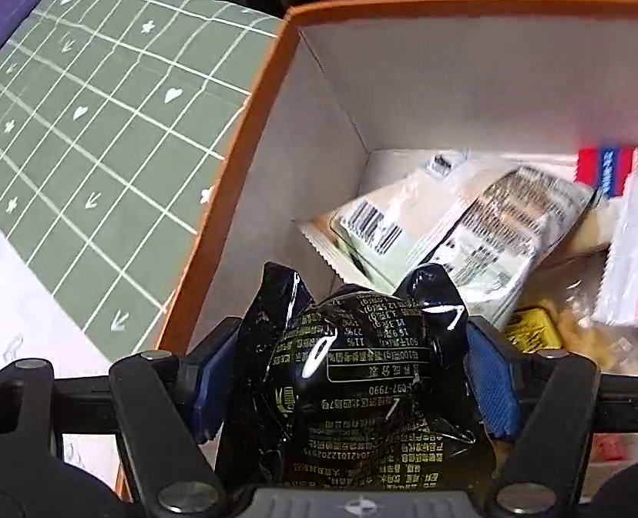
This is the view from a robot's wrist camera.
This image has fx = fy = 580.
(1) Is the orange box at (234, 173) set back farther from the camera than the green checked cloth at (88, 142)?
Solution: No.
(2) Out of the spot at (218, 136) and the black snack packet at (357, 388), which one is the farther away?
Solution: The spot at (218, 136).
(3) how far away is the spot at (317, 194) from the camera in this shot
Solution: 0.266 m.
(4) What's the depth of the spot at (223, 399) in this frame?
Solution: 0.123 m.
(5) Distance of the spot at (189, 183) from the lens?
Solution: 0.364 m.
